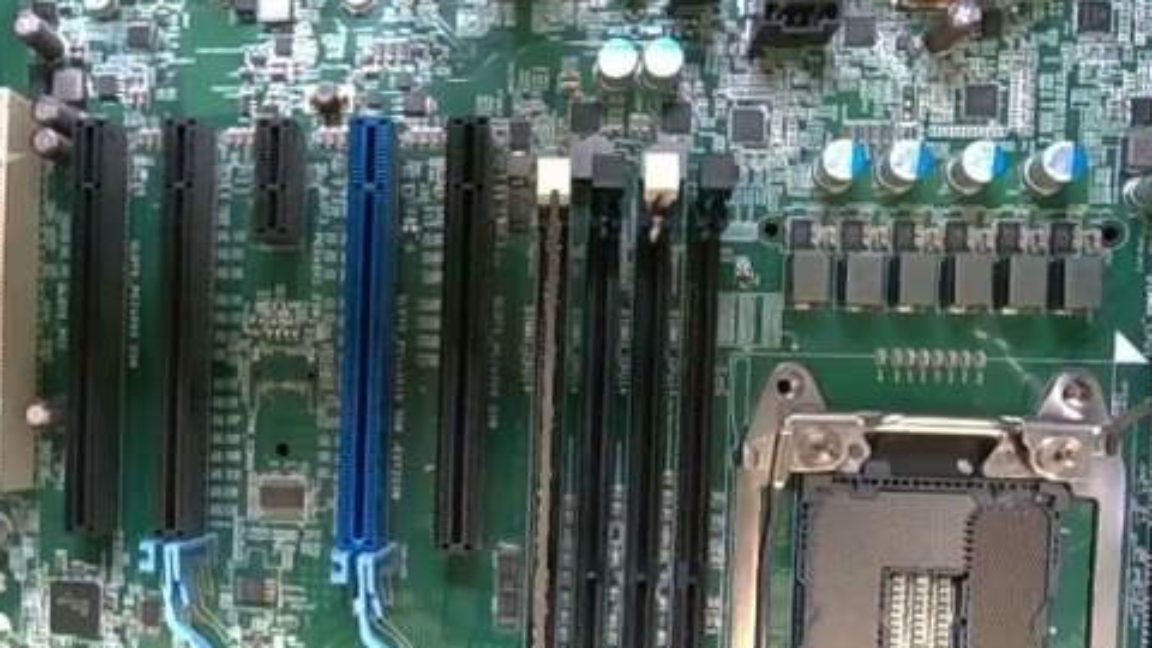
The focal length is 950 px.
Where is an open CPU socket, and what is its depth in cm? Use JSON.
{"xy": [930, 627], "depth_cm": 19.5}
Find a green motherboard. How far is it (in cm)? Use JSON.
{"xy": [282, 483], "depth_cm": 21.0}
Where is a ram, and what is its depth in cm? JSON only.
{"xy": [546, 462], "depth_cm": 20.1}
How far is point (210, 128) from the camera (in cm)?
20.4
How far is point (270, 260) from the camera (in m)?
0.209
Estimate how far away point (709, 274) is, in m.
0.195
